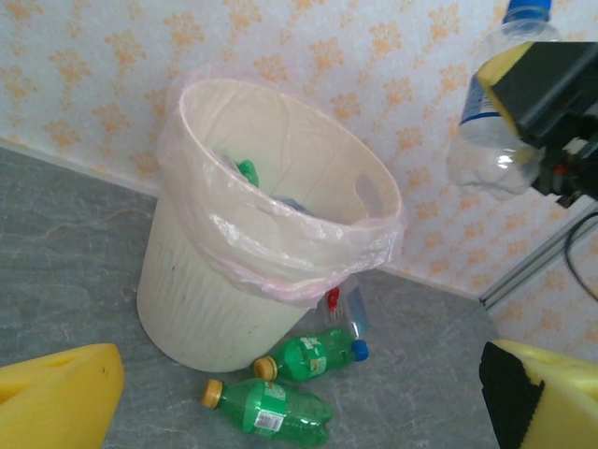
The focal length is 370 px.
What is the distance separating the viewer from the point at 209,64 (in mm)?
581

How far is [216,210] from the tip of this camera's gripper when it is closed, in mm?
227

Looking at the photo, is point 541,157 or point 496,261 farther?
point 496,261

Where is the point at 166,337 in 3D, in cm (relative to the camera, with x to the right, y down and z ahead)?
(-15.8, 13.8, 45.2)

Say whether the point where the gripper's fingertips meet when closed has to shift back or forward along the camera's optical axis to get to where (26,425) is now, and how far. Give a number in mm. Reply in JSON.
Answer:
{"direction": "back", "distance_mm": 30}

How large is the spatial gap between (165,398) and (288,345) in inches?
6.71

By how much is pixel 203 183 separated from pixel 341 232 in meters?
0.12

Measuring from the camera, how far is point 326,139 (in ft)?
1.69

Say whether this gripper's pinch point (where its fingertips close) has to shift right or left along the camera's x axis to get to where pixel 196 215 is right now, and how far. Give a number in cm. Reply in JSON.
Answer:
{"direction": "left", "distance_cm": 8.6}

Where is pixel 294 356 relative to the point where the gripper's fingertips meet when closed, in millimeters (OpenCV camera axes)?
(-1, 146, 411)

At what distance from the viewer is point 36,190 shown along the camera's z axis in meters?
0.57

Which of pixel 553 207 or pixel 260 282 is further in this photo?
pixel 553 207

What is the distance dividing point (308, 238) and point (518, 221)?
2.413 feet

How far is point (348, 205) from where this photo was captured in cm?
50.6

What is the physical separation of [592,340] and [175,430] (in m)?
0.83

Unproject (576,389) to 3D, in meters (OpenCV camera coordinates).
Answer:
(0.051, 0.030, 0.066)

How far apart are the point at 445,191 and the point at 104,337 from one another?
0.67m

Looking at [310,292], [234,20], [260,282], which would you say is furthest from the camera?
[234,20]

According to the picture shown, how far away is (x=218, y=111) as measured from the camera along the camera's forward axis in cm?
45.8

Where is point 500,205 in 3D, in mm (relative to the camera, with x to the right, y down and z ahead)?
(455, -44, 806)

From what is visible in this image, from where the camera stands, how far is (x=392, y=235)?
0.33 meters

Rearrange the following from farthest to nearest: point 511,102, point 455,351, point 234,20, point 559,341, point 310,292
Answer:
1. point 559,341
2. point 455,351
3. point 234,20
4. point 310,292
5. point 511,102

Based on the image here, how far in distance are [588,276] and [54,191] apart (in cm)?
106.7

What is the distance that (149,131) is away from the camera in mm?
645

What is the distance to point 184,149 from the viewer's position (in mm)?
308

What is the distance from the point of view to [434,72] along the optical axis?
0.61 metres

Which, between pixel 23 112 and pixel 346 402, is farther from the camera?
pixel 23 112
